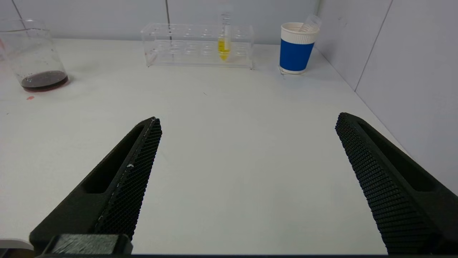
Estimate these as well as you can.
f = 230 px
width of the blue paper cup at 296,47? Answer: 2.5 inches.
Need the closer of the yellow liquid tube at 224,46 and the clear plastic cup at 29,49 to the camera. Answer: The clear plastic cup.
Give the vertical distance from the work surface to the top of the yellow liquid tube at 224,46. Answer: 2.2 inches.
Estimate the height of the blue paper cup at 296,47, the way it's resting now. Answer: 3.6 inches.
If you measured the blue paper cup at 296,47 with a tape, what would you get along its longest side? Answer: 4.4 inches.
